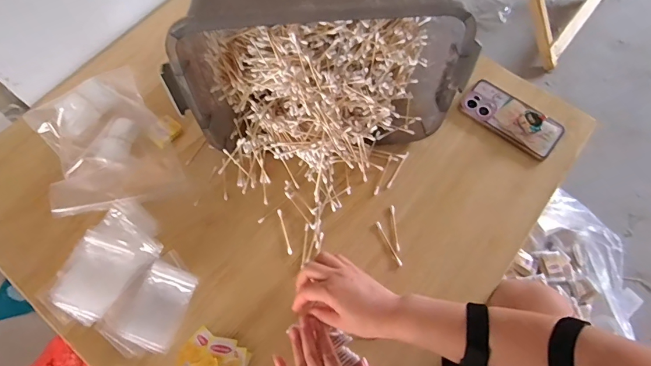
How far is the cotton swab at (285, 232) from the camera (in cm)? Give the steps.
Edges: (278, 208), (290, 255)
True size ≈ 7.2 cm
Apparent size = √((290 - 278)² + (255 - 208)²) = 49 px
Focal length ≈ 390 px
Distance from the camera = focal length × true size / apparent size = 390 × 7.2 / 49 = 57.3 cm
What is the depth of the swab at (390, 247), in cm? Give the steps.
Edges: (376, 222), (401, 266)
True size ≈ 7.5 cm
Apparent size = √((401 - 376)² + (266 - 222)²) = 51 px
Distance from the camera = focal length × true size / apparent size = 390 × 7.5 / 51 = 57.4 cm
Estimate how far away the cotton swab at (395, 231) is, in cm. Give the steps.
Edges: (391, 205), (397, 252)
True size ≈ 7.1 cm
Apparent size = √((397 - 391)² + (252 - 205)²) = 47 px
Distance from the camera = focal length × true size / apparent size = 390 × 7.1 / 47 = 58.9 cm
